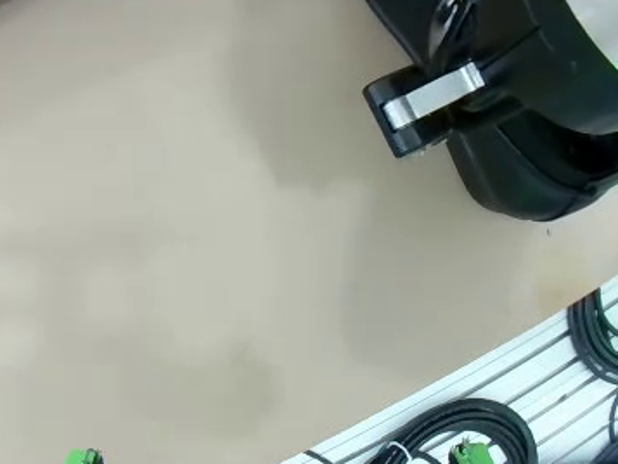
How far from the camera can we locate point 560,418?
0.563 meters

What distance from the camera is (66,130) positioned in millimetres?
319

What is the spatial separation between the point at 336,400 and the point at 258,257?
0.098 meters

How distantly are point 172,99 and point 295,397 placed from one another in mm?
183

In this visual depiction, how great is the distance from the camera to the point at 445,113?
239 mm

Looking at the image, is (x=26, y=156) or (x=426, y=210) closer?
(x=26, y=156)

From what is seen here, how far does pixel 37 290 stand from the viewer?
1.049 feet

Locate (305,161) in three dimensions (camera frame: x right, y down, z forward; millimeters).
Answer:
(-2, -39, 348)

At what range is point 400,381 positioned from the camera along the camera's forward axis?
36.9cm

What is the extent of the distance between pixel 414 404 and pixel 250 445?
0.703 ft

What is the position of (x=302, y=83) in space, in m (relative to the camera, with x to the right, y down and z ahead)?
(-0.003, -0.083, 0.346)

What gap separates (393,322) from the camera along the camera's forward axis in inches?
14.36

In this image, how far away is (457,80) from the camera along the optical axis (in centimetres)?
20.7

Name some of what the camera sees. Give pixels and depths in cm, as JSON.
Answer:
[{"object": "shoe", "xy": [518, 172], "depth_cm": 30.6}]

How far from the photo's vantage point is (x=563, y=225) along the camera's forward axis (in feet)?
1.269

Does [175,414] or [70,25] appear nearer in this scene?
[70,25]

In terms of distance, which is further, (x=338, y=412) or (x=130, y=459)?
(x=338, y=412)
